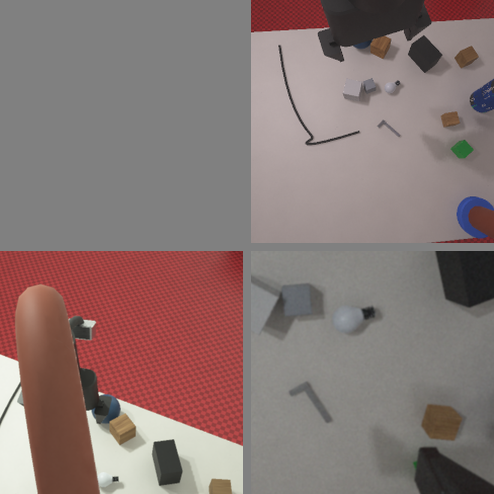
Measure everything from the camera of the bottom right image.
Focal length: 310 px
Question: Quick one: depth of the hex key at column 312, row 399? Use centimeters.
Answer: 36.9 centimeters

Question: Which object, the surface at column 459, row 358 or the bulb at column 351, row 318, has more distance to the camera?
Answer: the surface at column 459, row 358

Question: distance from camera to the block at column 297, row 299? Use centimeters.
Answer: 30.3 centimeters

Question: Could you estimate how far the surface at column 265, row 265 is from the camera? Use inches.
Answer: 12.2 inches

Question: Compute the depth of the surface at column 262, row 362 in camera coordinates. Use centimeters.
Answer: 34.6 centimeters

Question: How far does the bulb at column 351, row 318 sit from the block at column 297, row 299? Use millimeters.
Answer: 58 millimeters

